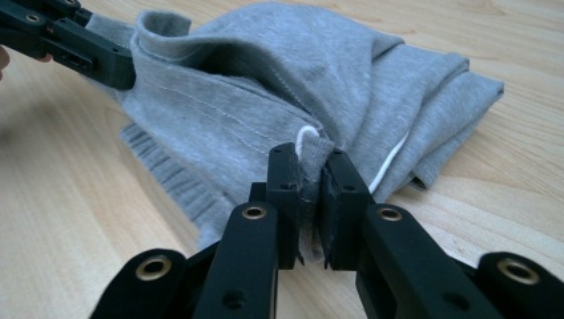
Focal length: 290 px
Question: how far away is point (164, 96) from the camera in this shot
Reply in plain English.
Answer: Roughly 15.5 cm.

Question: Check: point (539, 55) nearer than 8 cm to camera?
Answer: no

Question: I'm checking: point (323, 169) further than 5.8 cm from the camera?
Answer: yes

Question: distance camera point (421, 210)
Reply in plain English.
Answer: The camera is 15.0 cm from point (421, 210).

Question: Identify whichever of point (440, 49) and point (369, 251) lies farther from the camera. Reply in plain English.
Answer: It would be point (440, 49).

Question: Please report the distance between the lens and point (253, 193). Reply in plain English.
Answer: The camera is 8.9 cm from point (253, 193).

